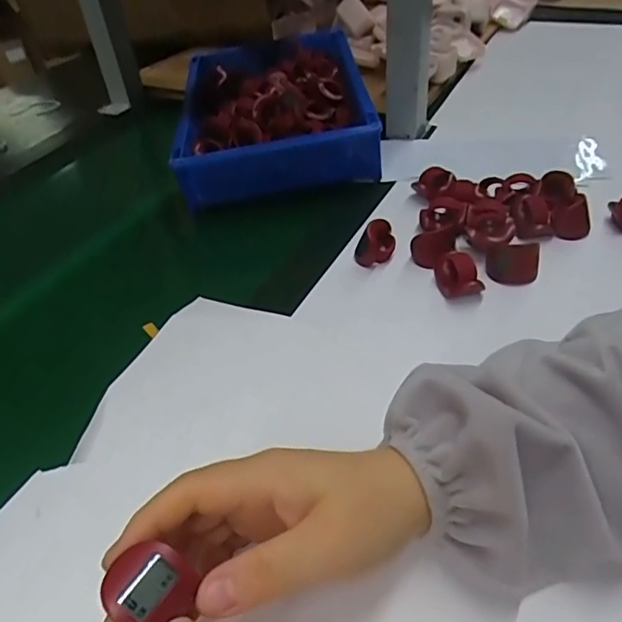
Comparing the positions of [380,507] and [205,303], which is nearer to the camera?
[380,507]

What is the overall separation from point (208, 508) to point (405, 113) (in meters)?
0.574

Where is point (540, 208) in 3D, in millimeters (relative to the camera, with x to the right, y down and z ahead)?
(204, -91, 477)

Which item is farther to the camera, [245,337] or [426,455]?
[245,337]

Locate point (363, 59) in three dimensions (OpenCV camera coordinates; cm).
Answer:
(8.2, -39.0, 83.3)

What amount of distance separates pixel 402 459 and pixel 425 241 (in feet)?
0.759

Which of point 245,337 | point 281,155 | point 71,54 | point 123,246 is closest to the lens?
point 245,337

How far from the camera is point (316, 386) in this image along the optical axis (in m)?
0.437

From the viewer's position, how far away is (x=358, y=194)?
0.588 m

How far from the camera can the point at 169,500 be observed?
221 millimetres

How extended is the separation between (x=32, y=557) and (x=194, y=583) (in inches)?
17.26

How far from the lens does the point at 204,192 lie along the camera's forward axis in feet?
1.876

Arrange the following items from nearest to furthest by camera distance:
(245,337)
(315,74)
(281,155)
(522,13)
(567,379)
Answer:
1. (567,379)
2. (245,337)
3. (281,155)
4. (315,74)
5. (522,13)

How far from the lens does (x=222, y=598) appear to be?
207 mm

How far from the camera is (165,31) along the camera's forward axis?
1.024 m

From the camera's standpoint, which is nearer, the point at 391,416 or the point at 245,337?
the point at 391,416

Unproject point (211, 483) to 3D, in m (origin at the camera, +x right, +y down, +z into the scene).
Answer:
(-0.042, 0.072, 0.225)

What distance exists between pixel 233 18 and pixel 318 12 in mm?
151

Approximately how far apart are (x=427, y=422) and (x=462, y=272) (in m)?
0.175

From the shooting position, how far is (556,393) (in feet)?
0.875

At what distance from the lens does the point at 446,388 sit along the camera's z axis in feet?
0.850

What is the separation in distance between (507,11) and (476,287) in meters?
0.785

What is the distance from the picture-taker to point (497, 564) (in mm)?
240
